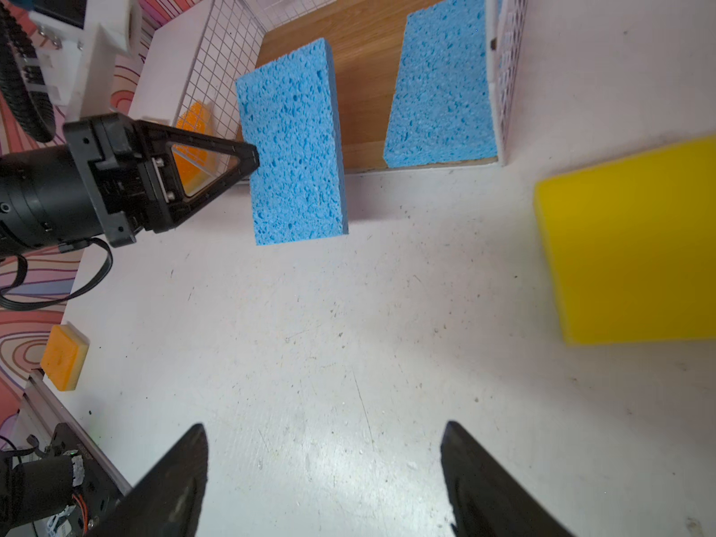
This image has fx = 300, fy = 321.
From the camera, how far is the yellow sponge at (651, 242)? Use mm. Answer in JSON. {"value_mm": 158}
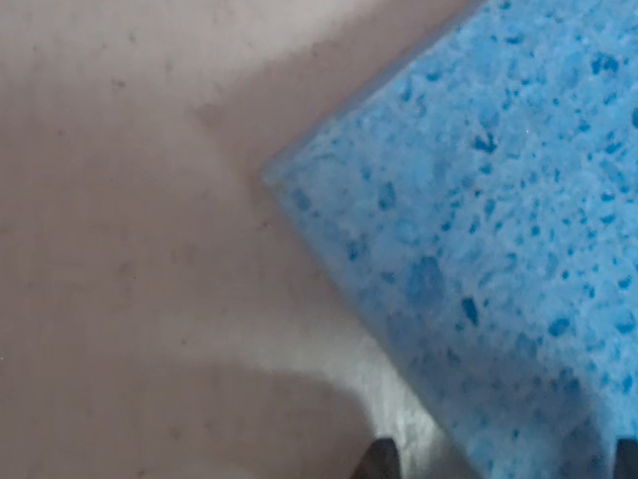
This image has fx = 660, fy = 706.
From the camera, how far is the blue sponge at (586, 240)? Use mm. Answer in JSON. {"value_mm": 96}
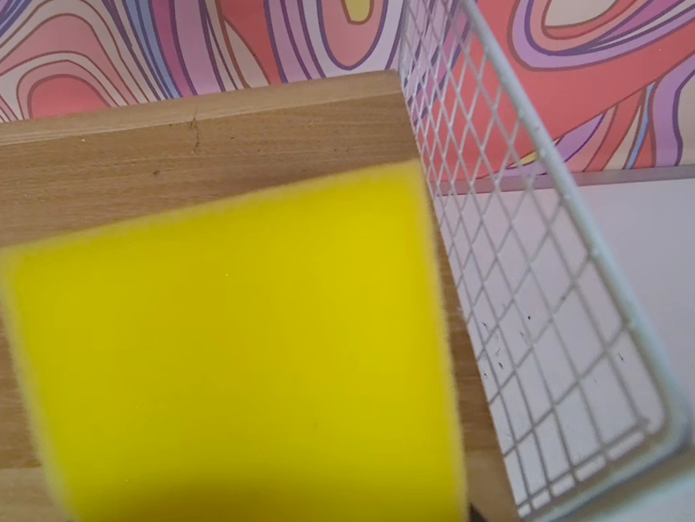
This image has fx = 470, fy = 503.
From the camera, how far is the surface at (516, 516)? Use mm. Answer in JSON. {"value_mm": 136}
